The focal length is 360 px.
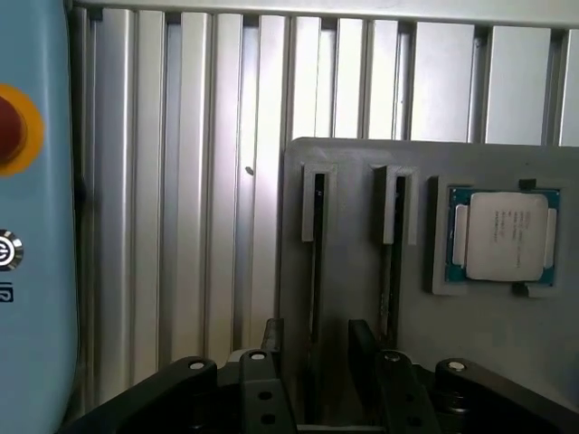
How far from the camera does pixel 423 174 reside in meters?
0.179

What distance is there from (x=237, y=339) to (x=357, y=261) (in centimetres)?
7.9

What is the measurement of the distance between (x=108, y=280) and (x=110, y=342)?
0.034m

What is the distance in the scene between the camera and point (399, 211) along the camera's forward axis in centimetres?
16.4

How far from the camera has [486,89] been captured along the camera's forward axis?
18.7 cm

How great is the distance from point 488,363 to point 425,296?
0.050 m

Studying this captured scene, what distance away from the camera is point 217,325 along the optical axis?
19.4 centimetres

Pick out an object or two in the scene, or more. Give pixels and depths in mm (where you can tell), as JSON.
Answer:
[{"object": "ram", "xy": [317, 271], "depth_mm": 183}, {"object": "light-blue box", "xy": [31, 225], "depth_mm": 148}, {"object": "grey holder plate", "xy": [363, 182], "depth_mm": 180}, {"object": "red button", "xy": [8, 126]}, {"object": "processor", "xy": [501, 235], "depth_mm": 168}]

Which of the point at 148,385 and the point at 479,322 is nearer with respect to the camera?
the point at 148,385

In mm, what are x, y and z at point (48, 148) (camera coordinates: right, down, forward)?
(-100, -30, 147)

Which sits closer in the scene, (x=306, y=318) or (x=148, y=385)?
(x=148, y=385)

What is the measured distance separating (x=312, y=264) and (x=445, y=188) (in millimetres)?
75

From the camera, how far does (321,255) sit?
0.165 metres

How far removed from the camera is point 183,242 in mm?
192

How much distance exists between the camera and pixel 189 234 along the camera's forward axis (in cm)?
19.1

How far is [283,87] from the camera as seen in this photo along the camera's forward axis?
18.7 centimetres

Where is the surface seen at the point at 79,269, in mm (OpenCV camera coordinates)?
(-113, 26, 191)

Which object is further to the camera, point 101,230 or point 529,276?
point 101,230
